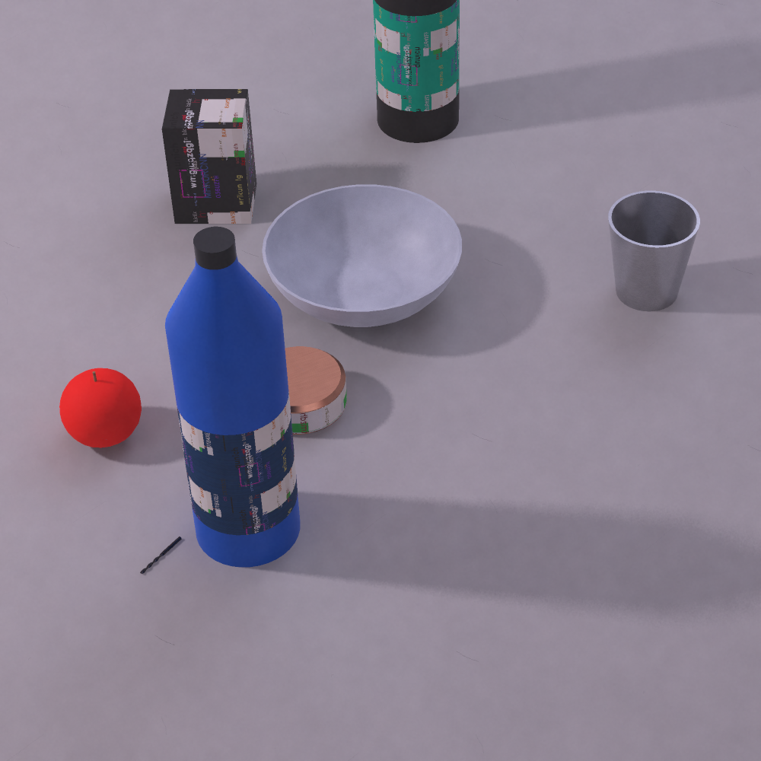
From the cup near x=651, y=265 to the box near x=210, y=156 it is 1.4 feet.
The z-distance from the camera to the bottle near x=234, y=408 is 4.4 feet.
The vector from pixel x=365, y=237 to pixel x=216, y=102 has a length of 0.6 feet.
Pixel x=236, y=518 and the bottle near x=234, y=408 sit about 0.4 feet from each other.
